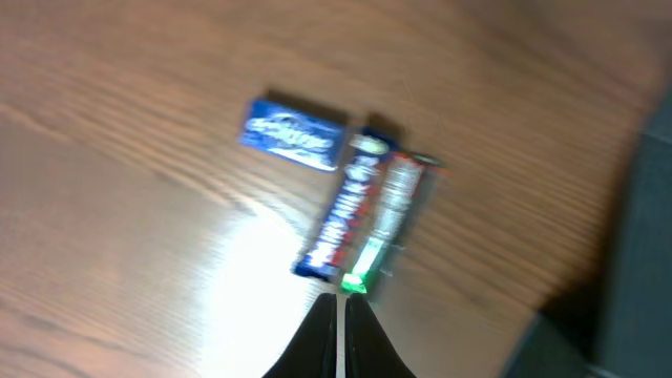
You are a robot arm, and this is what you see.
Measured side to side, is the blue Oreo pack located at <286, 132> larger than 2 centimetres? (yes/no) Yes
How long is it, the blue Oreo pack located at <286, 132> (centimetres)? 7.8
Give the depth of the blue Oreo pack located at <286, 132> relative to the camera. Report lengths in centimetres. 26.7
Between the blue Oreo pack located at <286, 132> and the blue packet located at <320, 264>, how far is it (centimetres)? 11.2
